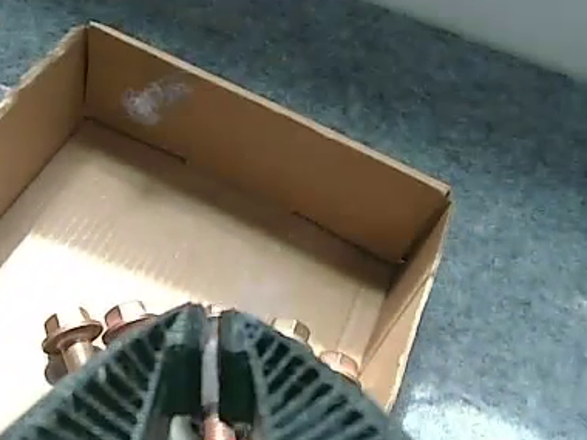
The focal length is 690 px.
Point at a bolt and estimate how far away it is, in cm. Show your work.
Location: (71, 337)
Edges: (50, 355), (90, 316)
Size in pixels = √((90 - 50)² + (355 - 316)²) = 56 px
True size ≈ 1.8 cm
Distance = focal length · true size / size in pixels = 690 · 1.8 / 56 = 22.2 cm
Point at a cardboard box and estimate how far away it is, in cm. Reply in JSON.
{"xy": [125, 175], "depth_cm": 29.3}
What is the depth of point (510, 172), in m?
0.34
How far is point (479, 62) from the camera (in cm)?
38.9
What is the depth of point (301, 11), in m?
0.39
